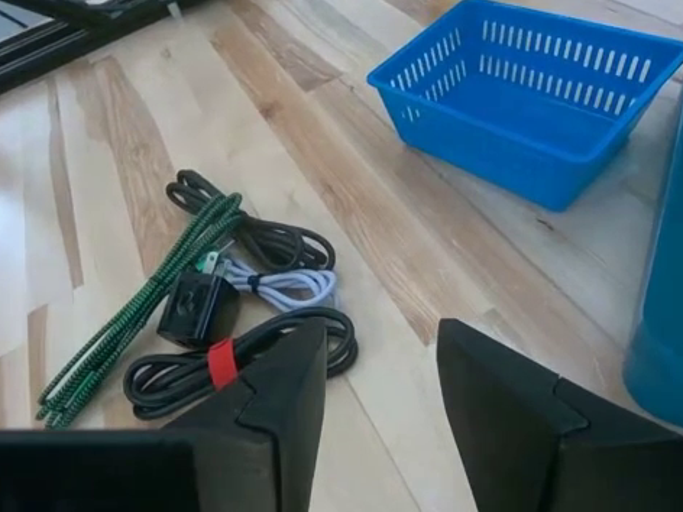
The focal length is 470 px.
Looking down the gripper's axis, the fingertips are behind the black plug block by 14.0 centimeters.
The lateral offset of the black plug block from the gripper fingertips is 8.7 centimeters left.
